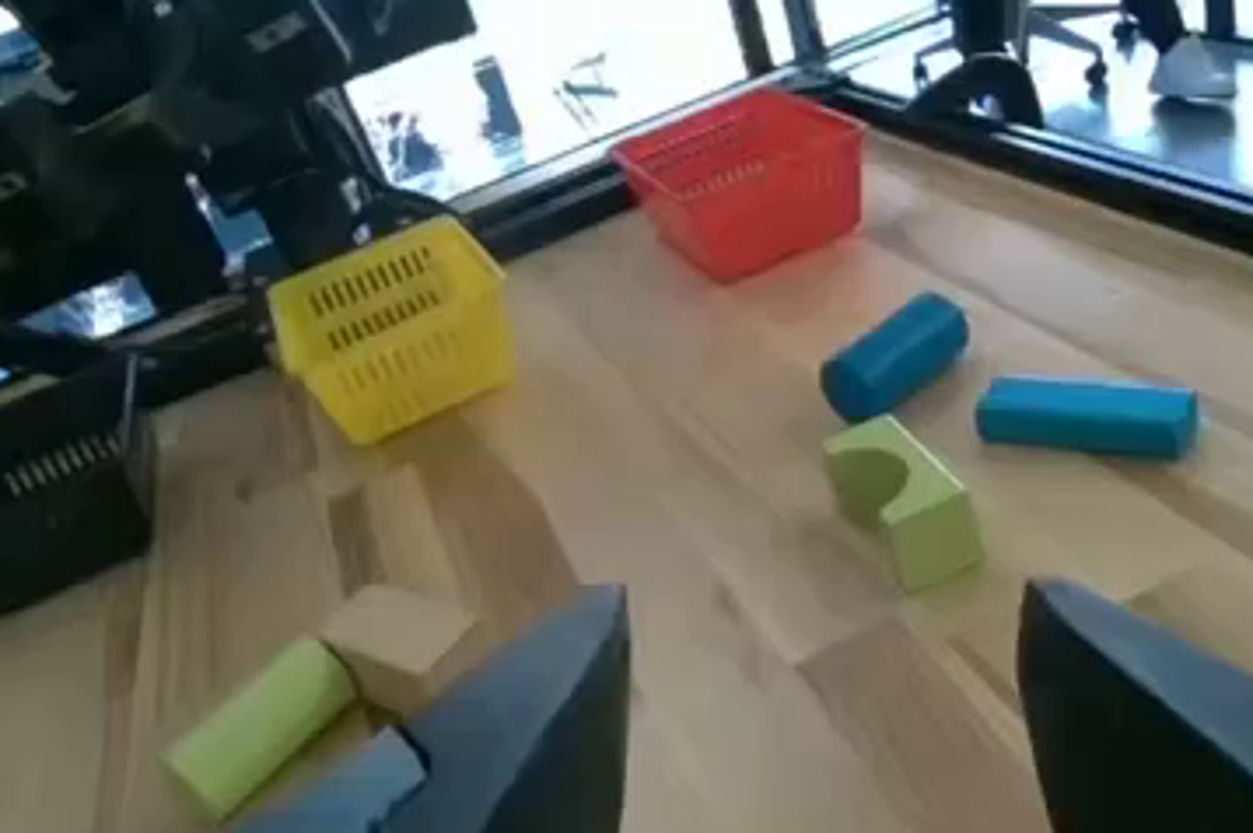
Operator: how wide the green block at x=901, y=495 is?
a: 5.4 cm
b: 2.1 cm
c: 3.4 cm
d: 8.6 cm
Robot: c
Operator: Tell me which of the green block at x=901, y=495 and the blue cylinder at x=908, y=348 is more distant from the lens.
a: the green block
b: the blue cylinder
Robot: b
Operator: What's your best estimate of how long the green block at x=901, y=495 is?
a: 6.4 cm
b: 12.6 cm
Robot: a
